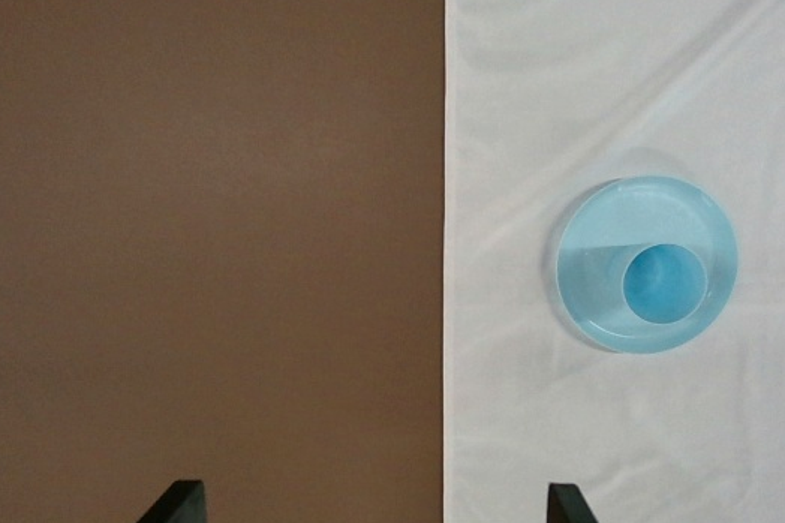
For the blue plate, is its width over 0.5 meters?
No.

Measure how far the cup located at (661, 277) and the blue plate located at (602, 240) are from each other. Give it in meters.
About 0.073 meters.

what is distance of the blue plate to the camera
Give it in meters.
About 0.603 meters.

